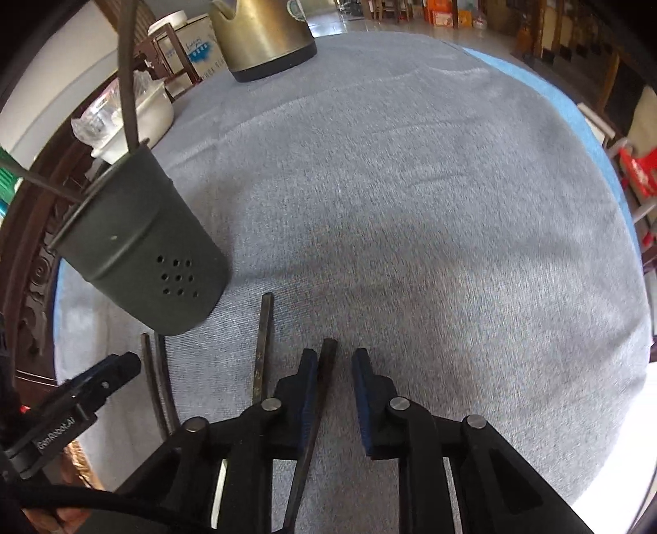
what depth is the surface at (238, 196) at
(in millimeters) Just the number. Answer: 183
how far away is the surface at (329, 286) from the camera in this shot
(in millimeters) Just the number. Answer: 141
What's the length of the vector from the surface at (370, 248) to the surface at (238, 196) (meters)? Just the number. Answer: 0.117
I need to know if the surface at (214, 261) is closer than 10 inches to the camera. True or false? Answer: True.
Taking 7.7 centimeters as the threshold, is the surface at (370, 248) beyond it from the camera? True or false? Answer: True.
